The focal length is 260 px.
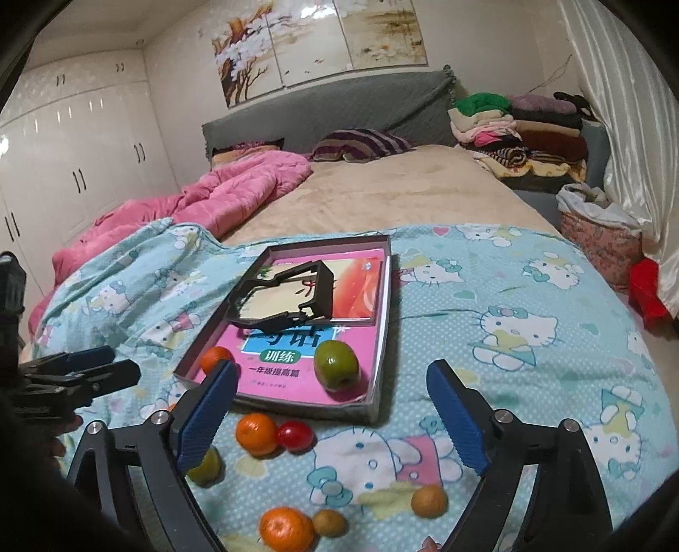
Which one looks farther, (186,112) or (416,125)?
(186,112)

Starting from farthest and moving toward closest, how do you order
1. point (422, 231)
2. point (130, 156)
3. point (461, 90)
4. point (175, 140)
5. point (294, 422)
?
point (175, 140), point (130, 156), point (461, 90), point (422, 231), point (294, 422)

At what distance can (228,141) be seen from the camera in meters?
1.905

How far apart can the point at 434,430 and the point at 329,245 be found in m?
0.346

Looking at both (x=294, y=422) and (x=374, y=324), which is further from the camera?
(x=374, y=324)

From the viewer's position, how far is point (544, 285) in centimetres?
27.4

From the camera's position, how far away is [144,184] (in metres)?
2.041

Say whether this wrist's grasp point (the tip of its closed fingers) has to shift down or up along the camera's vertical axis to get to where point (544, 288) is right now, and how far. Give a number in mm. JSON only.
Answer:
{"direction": "up", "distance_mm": 39}

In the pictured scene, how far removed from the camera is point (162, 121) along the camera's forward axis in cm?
198.8

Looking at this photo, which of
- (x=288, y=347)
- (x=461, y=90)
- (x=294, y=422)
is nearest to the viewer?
(x=294, y=422)

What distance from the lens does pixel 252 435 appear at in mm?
189

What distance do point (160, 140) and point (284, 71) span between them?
1616 millimetres

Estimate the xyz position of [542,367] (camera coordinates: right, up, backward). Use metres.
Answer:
(0.193, -0.072, -0.180)

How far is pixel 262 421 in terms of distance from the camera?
20.0 cm

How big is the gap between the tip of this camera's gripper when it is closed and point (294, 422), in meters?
0.110

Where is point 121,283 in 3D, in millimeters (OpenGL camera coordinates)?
(-436, 16, -403)

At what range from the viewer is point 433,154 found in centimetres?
119.3

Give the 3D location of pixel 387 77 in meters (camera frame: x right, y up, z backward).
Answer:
(0.393, 1.591, -1.447)

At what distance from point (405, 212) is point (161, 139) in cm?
304.1

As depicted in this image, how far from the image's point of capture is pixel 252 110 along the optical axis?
1757 mm

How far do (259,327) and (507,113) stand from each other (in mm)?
1735

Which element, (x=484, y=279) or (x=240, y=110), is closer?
(x=484, y=279)

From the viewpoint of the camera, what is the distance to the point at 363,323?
0.984 ft

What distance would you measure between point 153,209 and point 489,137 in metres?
1.740

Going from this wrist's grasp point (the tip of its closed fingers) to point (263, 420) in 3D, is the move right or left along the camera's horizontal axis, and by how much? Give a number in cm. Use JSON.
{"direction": "left", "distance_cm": 6.3}

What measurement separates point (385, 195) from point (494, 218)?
0.327 m

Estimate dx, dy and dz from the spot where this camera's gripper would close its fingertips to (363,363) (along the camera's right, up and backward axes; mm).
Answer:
(27, -37, -128)
